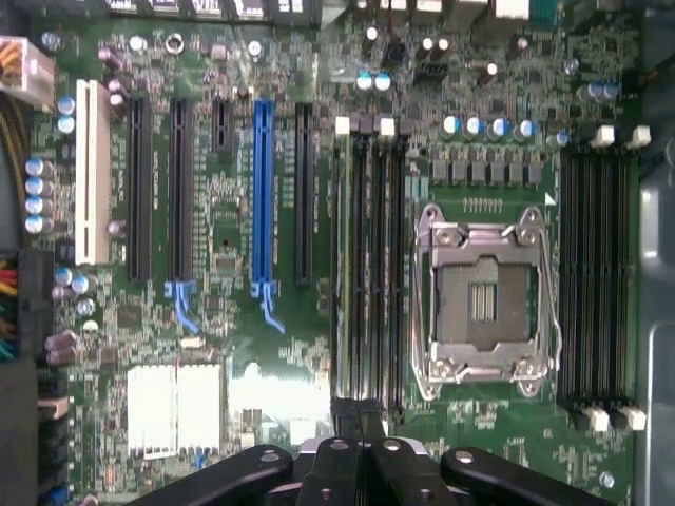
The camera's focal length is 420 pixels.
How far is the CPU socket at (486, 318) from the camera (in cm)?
22.2
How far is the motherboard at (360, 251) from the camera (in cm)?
22.2
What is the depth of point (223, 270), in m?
0.213
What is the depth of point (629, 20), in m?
0.231
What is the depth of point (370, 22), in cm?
21.8
